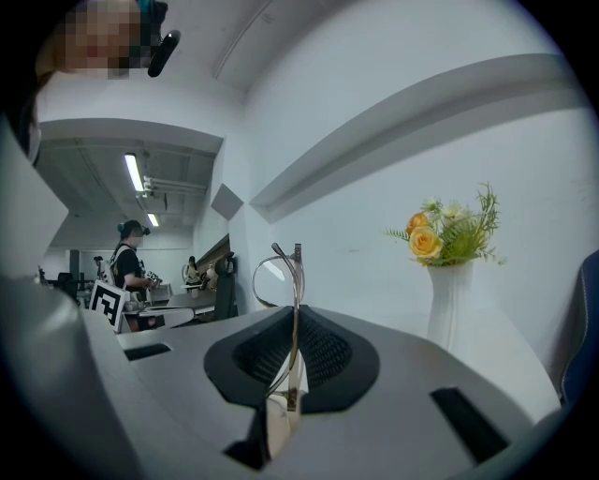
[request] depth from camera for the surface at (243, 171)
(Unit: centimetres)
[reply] 99.4 cm
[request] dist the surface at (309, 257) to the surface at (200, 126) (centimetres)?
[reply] 142.8 cm
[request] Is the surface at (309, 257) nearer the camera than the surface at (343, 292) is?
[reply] no
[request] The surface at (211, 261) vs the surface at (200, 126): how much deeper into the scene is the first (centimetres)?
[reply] 166.2 cm
